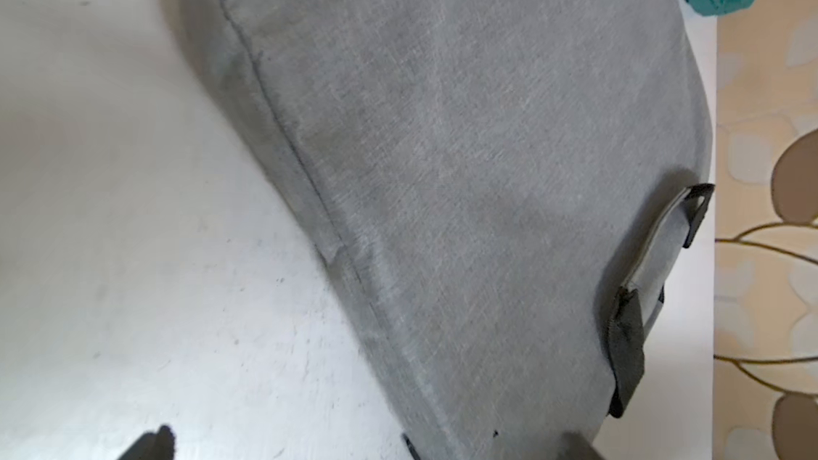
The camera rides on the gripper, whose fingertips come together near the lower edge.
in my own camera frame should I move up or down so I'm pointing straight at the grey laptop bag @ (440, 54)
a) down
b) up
b

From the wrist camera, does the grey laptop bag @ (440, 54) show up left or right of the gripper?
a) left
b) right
b

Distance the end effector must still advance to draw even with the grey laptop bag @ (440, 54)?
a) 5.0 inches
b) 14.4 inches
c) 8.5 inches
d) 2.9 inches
a

